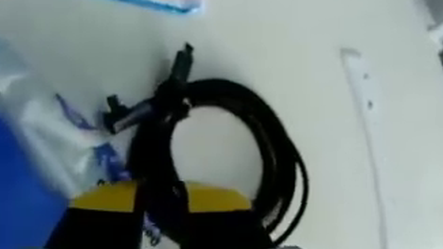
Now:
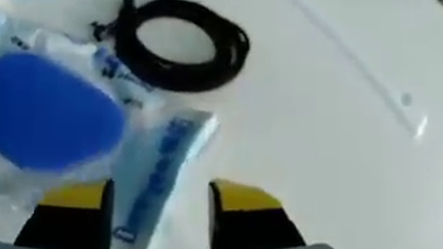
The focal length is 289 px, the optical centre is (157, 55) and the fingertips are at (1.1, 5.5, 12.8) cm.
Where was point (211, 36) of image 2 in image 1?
[263, 156]
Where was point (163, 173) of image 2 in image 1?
out of view
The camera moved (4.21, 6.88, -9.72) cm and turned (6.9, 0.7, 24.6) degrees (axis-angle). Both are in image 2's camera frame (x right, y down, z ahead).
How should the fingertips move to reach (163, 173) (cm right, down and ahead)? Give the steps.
Same point in image 1: out of view, so can't triangulate
Depth by eye ≈ 15.4 cm
Right of the camera ≈ 0.4 cm
Down from the camera ≈ 6.7 cm
Offset = (right, down, depth) − fingertips = (0.4, 6.7, 15.4) − (1.1, 5.5, 12.8) = (-0.7, 1.2, 2.6) cm
If I closed now, would that point be between the fingertips? no
